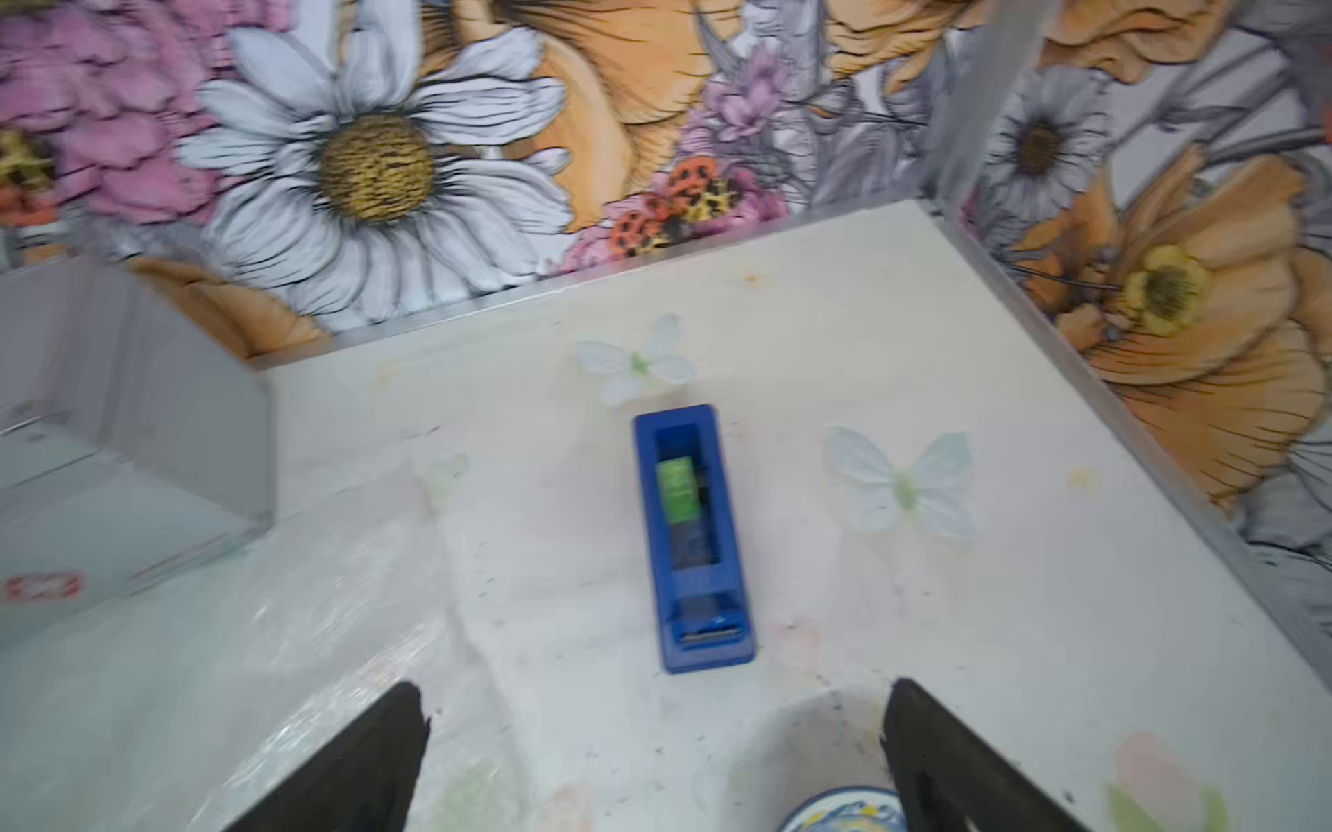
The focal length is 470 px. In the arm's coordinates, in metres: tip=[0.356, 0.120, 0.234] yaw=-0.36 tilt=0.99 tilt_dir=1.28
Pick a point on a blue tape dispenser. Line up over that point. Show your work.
Blue tape dispenser: pixel (705, 631)
Spot straight below the gripper: (695, 713)
Gap right in the picture: about 0.009 m
Gap up in the picture: about 0.040 m
Picture right, in the arm's axes = (cos(yaw), sin(yaw)) = (cos(-0.36), sin(-0.36)) = (0.936, -0.352)
Picture up, in the arm's axes = (-sin(yaw), cos(yaw)) = (0.352, 0.936)
Move = gap right * picture right + gap up * picture up = 0.009 * (0.936, -0.352) + 0.040 * (0.352, 0.936) = (0.023, 0.034) m
New position = tip + move = (0.356, 0.120) + (0.023, 0.034) = (0.379, 0.154) m
Distance to move = sqrt(0.023^2 + 0.034^2) = 0.041 m
Already lined up (within 0.02 m)? 0.041 >= 0.02, so no
